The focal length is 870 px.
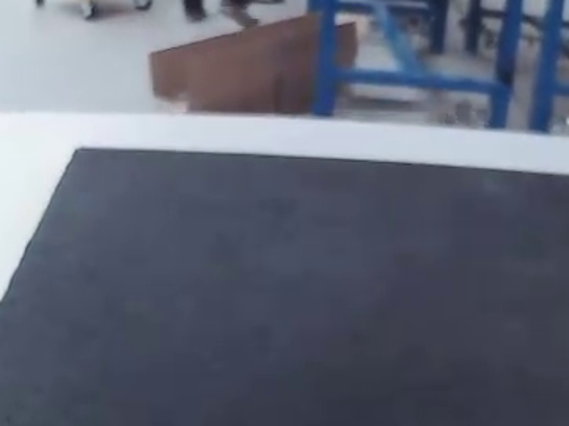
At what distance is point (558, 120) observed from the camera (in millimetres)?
3242

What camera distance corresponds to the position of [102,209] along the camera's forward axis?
2.671ft

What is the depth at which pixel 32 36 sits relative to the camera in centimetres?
425.0

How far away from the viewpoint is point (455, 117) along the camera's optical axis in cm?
323.8

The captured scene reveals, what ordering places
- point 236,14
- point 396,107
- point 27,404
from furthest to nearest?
point 236,14
point 396,107
point 27,404

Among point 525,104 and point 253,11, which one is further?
point 253,11

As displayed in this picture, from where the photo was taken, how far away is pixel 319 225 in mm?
809

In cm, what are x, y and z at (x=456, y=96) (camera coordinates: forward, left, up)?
(346.9, -70.0, 48.1)

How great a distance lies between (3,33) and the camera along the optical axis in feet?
14.198

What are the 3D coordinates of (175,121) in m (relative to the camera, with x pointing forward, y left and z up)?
(1.043, 0.132, 0.111)

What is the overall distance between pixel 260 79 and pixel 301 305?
7.713 ft

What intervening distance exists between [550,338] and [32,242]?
0.451 m

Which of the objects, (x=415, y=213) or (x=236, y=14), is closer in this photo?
(x=415, y=213)

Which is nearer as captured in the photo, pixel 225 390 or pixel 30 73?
pixel 225 390

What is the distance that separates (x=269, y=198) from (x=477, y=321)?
266 mm

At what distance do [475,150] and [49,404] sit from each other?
25.31 inches

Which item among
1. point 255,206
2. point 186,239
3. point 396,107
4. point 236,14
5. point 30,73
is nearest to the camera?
point 186,239

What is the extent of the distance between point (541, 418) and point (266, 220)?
1.124ft

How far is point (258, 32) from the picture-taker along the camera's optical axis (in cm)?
293.3

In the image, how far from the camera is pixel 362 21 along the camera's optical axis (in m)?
4.175

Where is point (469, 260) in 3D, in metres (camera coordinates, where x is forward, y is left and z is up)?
(0.764, -0.165, -0.041)

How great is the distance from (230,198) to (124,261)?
159 mm

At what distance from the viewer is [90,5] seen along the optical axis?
462.1 cm
